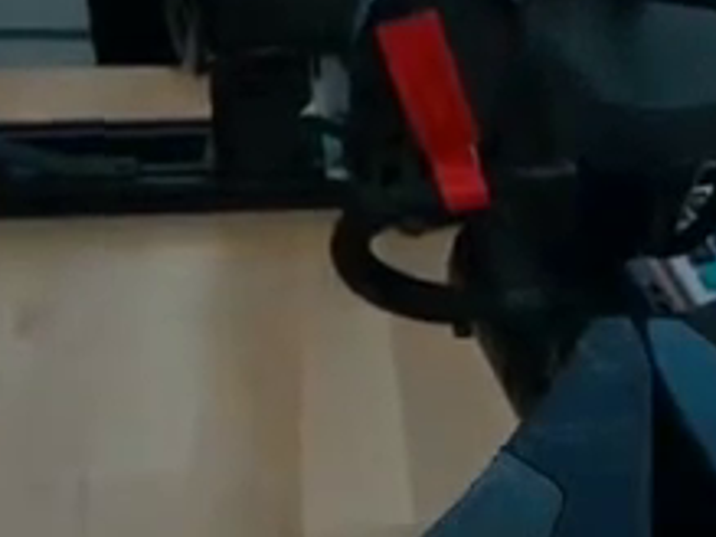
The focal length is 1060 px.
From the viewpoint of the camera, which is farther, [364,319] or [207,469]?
[364,319]

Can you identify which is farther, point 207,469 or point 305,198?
point 305,198

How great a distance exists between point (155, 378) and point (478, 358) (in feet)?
0.479

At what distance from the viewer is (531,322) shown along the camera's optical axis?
0.298m

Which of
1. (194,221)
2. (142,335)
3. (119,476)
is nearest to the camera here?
(119,476)

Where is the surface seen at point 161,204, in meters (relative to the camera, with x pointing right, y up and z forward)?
(-0.104, 0.036, 0.602)

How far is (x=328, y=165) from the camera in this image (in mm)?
603

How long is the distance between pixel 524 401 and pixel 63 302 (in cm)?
30.6

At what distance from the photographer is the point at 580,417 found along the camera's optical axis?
8.1cm

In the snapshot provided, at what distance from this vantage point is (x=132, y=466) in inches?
17.98

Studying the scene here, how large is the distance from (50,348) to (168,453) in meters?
0.090

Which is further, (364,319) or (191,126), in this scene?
(191,126)

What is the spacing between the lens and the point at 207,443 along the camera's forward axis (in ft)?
1.526

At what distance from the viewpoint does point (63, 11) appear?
8.984 ft

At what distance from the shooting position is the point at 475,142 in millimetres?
289

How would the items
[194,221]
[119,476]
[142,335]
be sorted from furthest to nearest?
[194,221], [142,335], [119,476]

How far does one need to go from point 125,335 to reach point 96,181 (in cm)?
11.1

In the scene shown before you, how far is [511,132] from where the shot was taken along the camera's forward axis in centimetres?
27.1

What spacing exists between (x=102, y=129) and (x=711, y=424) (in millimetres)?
592

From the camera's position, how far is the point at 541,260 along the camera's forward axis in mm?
292

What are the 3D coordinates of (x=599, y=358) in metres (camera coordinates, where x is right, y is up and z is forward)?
(0.022, -0.008, 0.093)

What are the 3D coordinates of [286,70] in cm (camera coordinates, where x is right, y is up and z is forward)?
(-3.6, 10.5, 56.8)

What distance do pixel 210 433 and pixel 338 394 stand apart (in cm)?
5.7
